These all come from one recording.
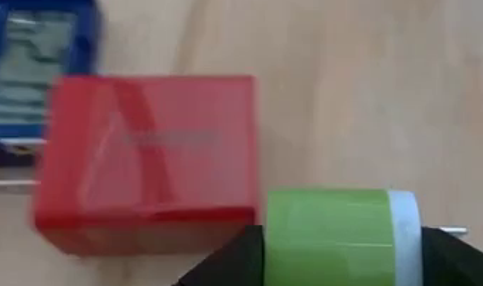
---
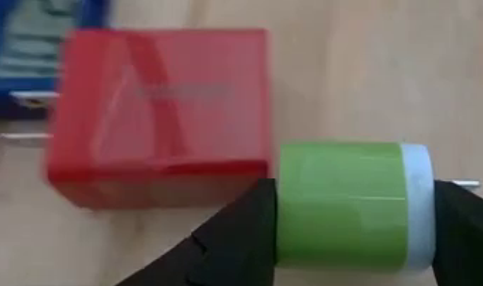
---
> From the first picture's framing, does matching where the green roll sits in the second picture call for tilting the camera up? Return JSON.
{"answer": "no"}
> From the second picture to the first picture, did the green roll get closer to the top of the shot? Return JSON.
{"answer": "no"}
